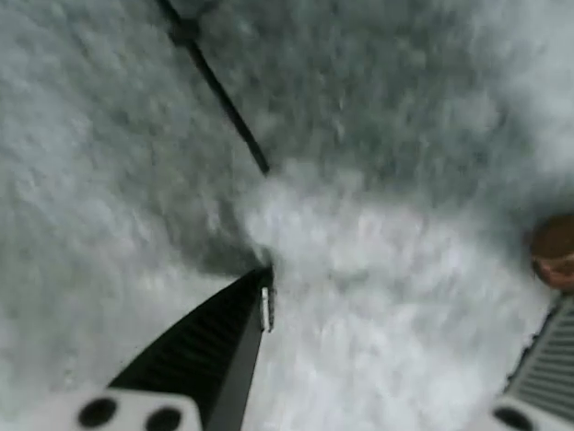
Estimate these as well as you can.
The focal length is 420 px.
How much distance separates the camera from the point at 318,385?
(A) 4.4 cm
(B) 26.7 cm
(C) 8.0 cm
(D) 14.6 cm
(D) 14.6 cm
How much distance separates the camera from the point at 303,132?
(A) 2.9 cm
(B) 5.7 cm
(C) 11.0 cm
(C) 11.0 cm
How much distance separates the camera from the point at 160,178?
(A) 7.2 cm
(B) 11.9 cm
(B) 11.9 cm
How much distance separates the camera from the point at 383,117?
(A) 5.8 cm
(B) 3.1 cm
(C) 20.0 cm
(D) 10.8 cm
(D) 10.8 cm
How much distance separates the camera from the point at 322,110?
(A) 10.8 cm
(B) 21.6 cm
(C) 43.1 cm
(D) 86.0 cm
(A) 10.8 cm
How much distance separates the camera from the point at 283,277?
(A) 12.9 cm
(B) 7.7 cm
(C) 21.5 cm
(A) 12.9 cm
